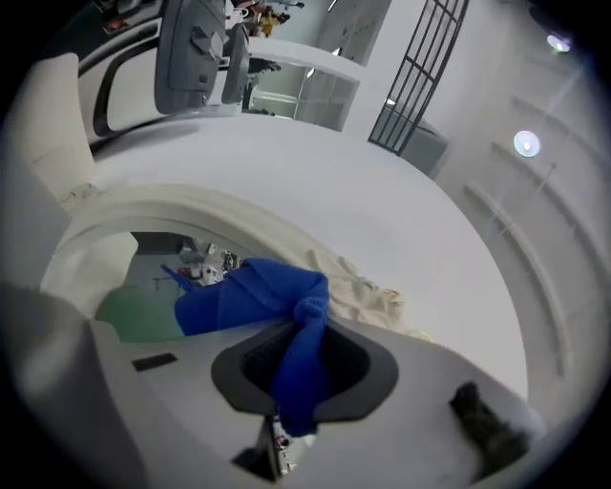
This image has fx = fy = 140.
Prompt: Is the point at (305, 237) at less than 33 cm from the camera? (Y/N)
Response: Y

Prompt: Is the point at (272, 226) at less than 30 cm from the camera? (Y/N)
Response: Y

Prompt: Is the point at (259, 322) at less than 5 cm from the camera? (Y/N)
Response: N

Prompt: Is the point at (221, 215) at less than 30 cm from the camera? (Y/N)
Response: Y

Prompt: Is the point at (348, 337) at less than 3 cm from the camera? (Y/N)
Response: N

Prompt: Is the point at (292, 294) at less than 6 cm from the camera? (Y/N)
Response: N

